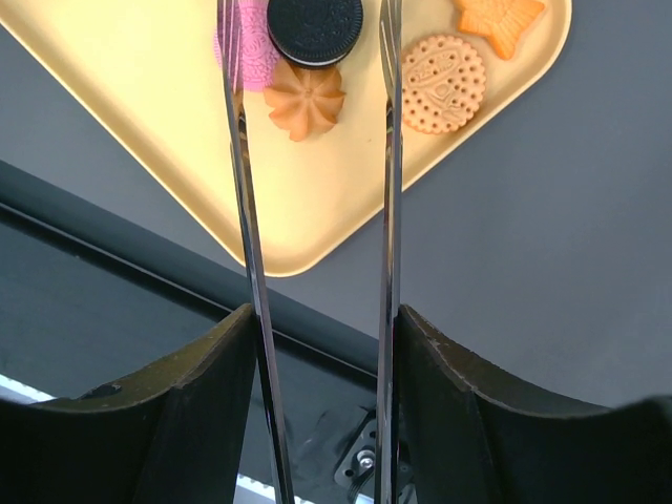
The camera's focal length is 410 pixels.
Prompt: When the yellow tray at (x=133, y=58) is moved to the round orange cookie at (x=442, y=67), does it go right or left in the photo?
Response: right

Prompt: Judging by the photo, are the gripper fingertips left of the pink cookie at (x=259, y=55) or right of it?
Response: right

